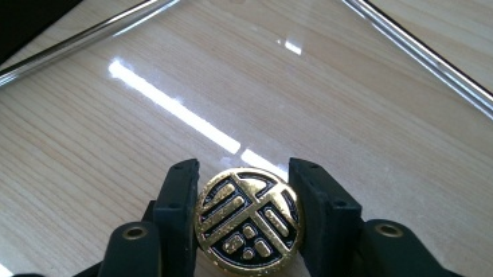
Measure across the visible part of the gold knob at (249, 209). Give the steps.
Real span: about 3.0 cm
Opposite edges: (249, 168), (249, 276)
Span in the image = 276 - 168 = 108 px
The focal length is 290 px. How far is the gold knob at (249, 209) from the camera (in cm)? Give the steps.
Distance from the camera = focal length * real span / span in the image = 290 * 3.0 / 108 = 8.1 cm
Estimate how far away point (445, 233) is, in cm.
11.2
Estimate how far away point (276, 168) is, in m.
0.124
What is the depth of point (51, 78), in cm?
14.4
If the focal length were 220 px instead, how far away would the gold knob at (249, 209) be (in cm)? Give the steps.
Distance from the camera = focal length * real span / span in the image = 220 * 3.0 / 108 = 6.1 cm
